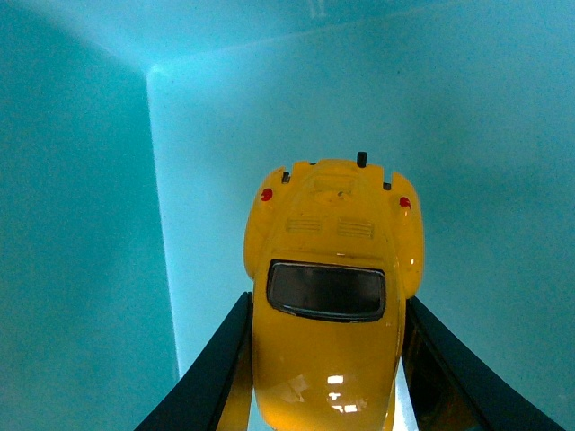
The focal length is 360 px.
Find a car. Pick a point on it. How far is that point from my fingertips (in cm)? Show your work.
Where the fingertips would meet: at (318, 296), depth ~ 10.2 cm
Car: at (334, 238), depth ~ 8.0 cm
Ahead = object depth - fingertip depth = 8.0 - 10.2 = -2.2 cm
Right of the fingertips ~ 0.2 cm
Down from the fingertips ~ -1.7 cm
Distance = sqrt(ahead**2 + right**2 + down**2) = sqrt((-2.2)**2 + 0.2**2 + (-1.7)**2) = 2.8 cm
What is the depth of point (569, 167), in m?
0.149
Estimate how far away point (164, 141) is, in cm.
19.0
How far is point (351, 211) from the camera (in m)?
0.082
